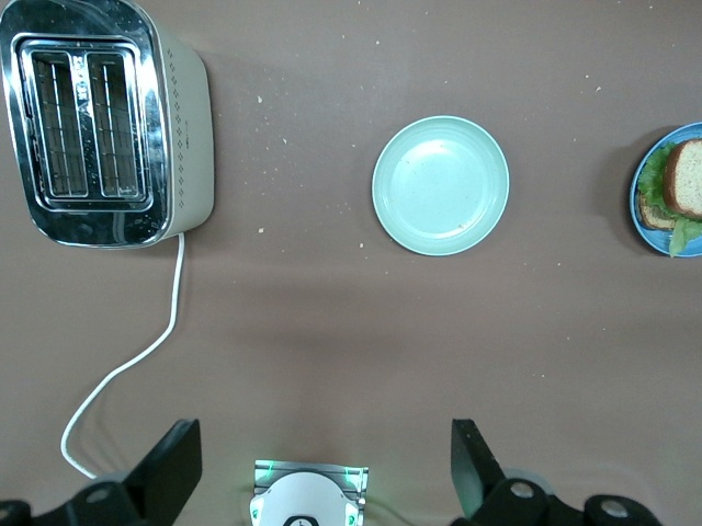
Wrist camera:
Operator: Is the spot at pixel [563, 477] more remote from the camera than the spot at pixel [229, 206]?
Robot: yes
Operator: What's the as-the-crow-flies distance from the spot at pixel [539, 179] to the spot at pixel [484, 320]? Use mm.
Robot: 232
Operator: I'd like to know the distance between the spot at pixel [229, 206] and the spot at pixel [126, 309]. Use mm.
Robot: 231
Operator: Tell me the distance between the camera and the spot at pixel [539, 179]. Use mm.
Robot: 631
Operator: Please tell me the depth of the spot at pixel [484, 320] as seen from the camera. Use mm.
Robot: 678
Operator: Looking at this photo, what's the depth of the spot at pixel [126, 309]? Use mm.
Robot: 652
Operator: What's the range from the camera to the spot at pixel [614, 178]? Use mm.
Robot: 634
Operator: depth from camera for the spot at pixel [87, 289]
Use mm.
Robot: 642
